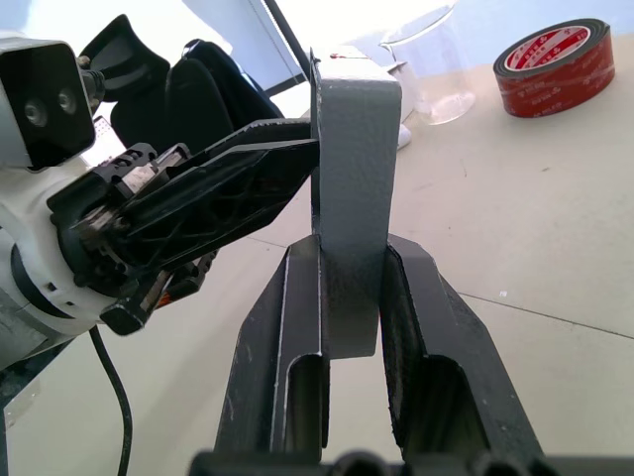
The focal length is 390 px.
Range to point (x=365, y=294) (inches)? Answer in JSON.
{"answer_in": 3.7}
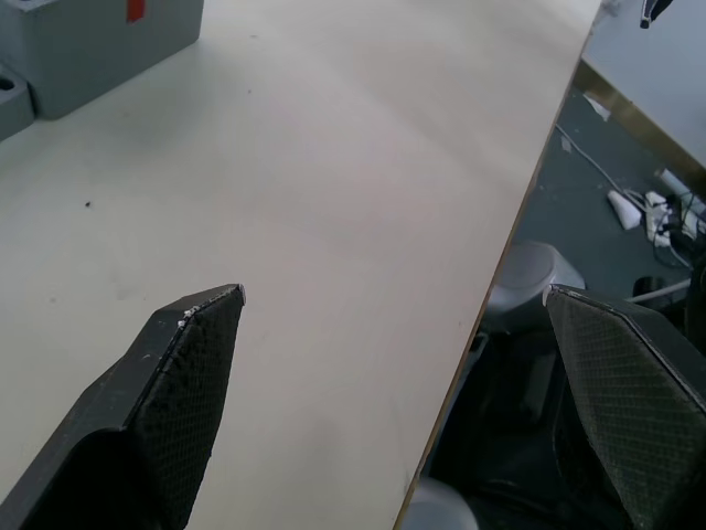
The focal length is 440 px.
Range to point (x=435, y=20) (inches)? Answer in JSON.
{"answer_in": 11.0}
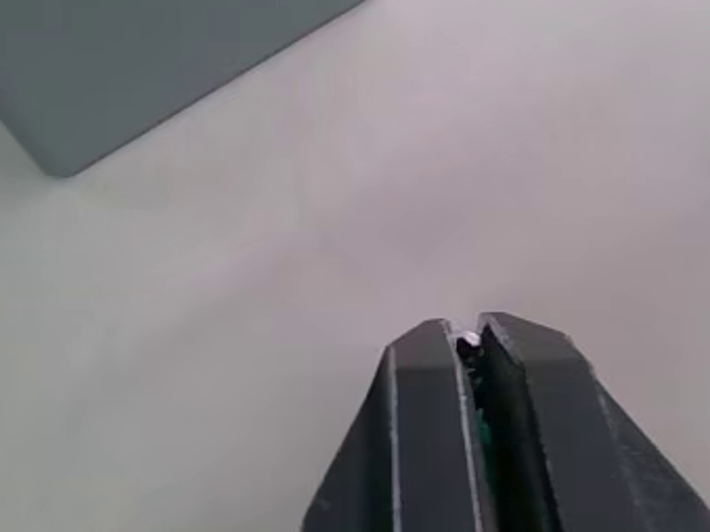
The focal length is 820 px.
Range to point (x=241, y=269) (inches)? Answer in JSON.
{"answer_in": 5.6}
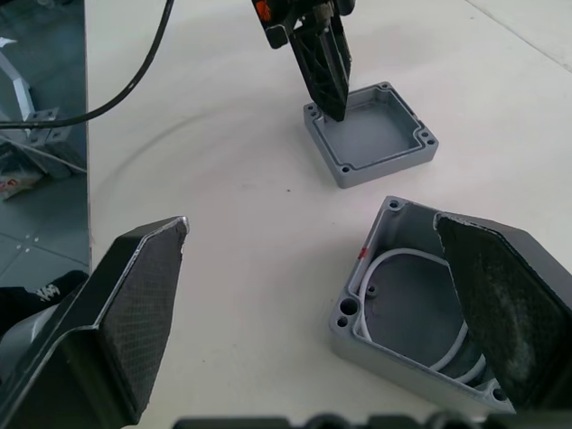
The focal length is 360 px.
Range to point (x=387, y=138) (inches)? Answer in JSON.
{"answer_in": 10.1}
